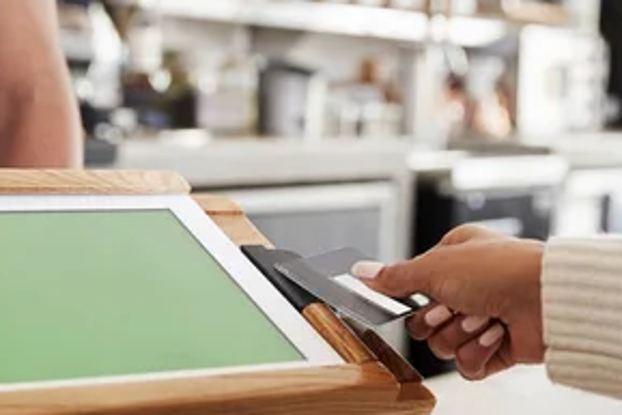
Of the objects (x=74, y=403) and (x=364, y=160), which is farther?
(x=364, y=160)

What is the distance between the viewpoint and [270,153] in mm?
3439

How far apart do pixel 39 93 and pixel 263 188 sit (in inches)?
80.0

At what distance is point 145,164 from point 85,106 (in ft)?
1.21

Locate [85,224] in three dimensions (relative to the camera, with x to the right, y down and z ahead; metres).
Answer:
(-0.14, 0.01, 0.90)

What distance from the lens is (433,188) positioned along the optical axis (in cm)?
408

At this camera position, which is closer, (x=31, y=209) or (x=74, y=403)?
(x=74, y=403)

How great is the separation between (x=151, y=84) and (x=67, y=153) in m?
2.54

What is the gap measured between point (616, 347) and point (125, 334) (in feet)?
1.15

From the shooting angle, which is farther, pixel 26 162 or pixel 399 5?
pixel 399 5

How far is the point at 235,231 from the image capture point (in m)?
0.97

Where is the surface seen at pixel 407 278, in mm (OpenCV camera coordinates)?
(73, 54, 1081)

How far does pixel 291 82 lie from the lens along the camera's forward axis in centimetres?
435

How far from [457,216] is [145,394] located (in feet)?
11.1

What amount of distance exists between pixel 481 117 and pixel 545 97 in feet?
1.40

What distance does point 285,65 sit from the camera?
437cm

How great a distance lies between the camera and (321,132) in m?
4.61

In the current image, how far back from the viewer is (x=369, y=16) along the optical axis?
4815 millimetres

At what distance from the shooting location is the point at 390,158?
3.90 meters

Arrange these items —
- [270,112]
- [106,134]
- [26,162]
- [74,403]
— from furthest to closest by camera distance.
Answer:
[270,112], [106,134], [26,162], [74,403]

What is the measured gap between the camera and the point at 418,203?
162 inches

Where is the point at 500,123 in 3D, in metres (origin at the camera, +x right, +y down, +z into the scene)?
(0.74, -0.33, 5.56)

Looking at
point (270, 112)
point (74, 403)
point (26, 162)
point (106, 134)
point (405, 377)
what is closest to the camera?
point (74, 403)
